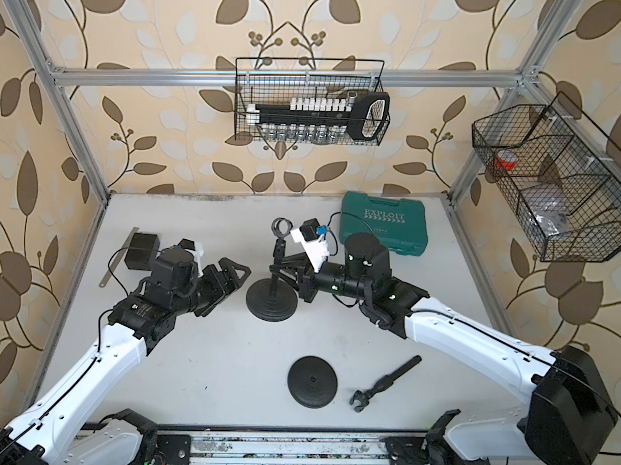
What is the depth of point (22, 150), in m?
0.86
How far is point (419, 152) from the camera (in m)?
1.13
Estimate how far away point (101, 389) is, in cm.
47.4
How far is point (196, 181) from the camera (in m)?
1.23
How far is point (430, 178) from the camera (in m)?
1.21
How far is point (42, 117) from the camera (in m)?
0.94
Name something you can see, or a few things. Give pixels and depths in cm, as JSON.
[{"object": "socket set rail black", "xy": [301, 119], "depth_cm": 86.0}, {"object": "small black box", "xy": [141, 245], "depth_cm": 106.1}]
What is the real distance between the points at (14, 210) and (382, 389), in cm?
92.5
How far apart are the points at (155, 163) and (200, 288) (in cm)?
63.4
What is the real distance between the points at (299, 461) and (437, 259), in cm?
67.5
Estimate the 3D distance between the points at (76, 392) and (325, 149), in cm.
91.7
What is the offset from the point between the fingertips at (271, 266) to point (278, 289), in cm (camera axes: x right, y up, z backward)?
1.6, -5.4, -4.3
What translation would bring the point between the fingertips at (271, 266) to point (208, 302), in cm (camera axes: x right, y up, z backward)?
-12.0, -6.2, 6.2
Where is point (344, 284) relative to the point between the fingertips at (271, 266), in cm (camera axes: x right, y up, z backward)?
12.7, -2.6, 8.3
